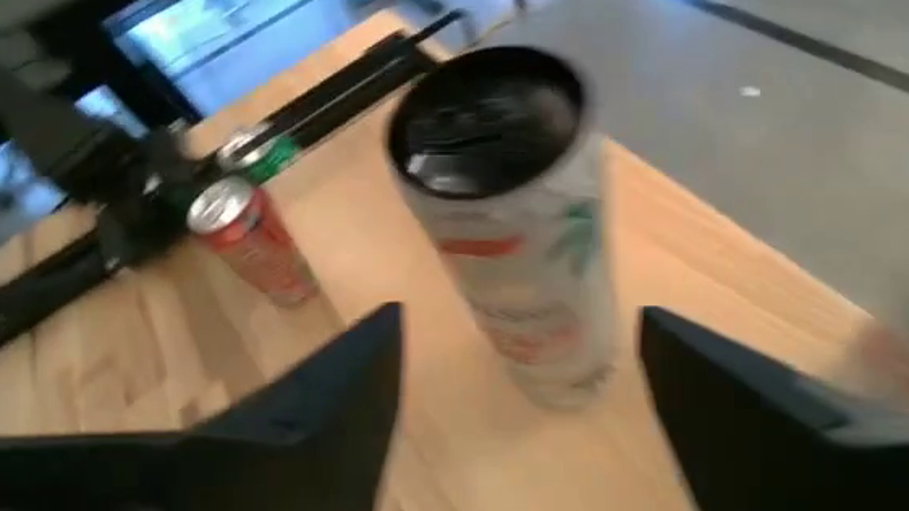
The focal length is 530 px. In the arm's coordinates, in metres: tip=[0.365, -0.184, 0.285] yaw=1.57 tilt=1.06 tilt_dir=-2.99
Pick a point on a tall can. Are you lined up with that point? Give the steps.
Tall can: at (516, 219)
Going straight down, the gripper lands at: (599, 489)
Gap right in the picture ≈ -0.005 m
Gap up in the picture ≈ 0.037 m
Picture right, in the arm's axes = (cos(yaw), sin(yaw)) = (cos(1.57), sin(1.57)) = (0.001, 1.000)
Picture up, in the arm's axes = (-sin(yaw), cos(yaw)) = (-1.000, 0.001)
Move = gap right × picture right + gap up × picture up = -0.005 × (0.001, 1.000) + 0.037 × (-1.000, 0.001) = (-0.037, -0.005) m
Target = tip + move = (0.365, -0.184) + (-0.037, -0.005) = (0.328, -0.189) m
Distance to move = √((-0.037)² + (-0.005)²) = 0.037 m
Lined up (within 0.02 m)? 0.037 ≥ 0.02, so no
